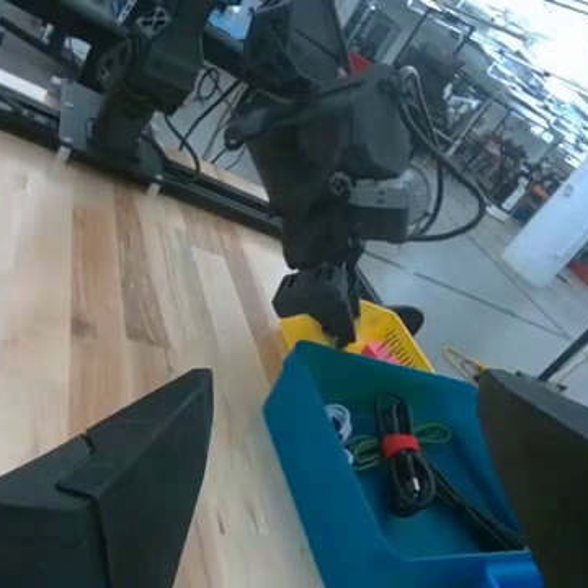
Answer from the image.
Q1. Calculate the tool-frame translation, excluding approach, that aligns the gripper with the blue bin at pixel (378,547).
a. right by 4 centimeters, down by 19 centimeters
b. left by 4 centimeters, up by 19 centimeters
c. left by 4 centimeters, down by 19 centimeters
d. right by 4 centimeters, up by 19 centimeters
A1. a.

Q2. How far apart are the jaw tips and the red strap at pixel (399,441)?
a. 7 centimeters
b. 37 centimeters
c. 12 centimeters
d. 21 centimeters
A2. b.

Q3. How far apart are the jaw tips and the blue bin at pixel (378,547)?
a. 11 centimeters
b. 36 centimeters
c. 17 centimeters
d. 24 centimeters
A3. d.

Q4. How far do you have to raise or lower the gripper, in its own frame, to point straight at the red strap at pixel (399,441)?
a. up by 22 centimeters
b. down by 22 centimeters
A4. b.

